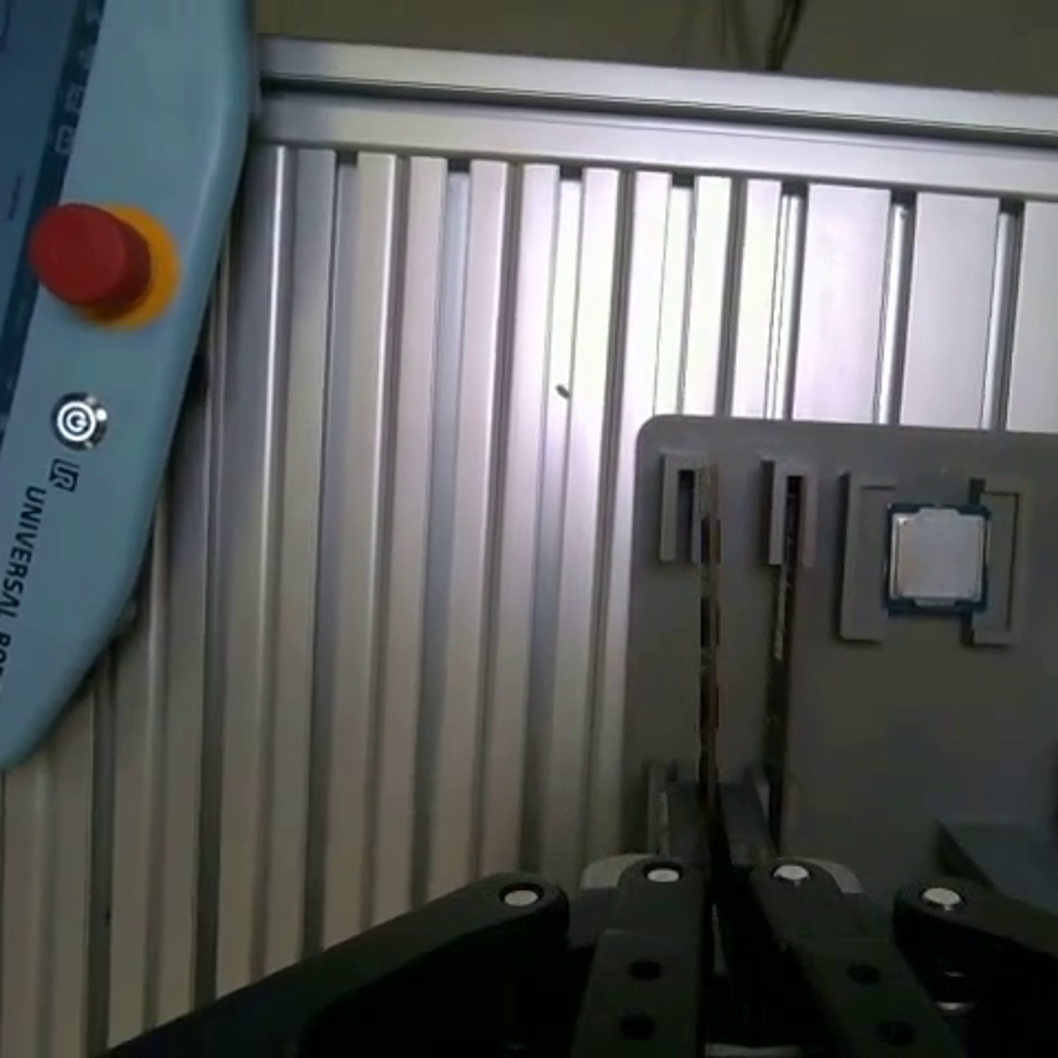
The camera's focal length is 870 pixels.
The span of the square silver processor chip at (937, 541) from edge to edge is 3.4 cm.
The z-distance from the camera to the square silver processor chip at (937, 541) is 29.7 cm.
